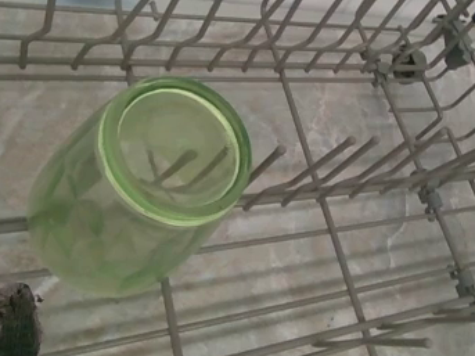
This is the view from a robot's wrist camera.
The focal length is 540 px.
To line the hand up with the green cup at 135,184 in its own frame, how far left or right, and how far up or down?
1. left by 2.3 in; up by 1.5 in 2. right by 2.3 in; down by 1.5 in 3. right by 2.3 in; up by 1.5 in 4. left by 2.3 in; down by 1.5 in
4
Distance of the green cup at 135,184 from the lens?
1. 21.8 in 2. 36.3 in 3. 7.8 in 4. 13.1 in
3
